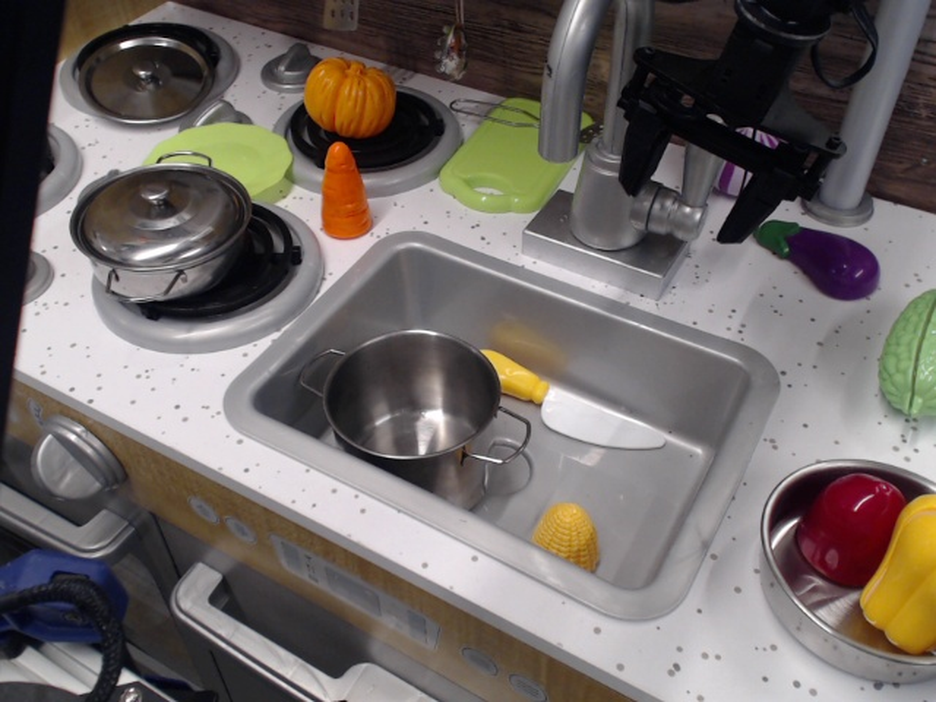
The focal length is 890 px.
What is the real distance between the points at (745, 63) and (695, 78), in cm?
3.2
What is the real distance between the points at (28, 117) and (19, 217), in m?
0.016
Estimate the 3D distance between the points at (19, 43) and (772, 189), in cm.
34.4
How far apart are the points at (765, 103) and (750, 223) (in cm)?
6.1
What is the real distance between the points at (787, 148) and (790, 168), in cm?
1.0
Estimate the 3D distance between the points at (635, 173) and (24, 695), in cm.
33.5
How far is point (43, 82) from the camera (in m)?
0.129
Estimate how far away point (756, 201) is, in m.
0.411
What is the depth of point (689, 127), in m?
0.415
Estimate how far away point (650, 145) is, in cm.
42.1
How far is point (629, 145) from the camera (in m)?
0.428
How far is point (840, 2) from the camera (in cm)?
34.2
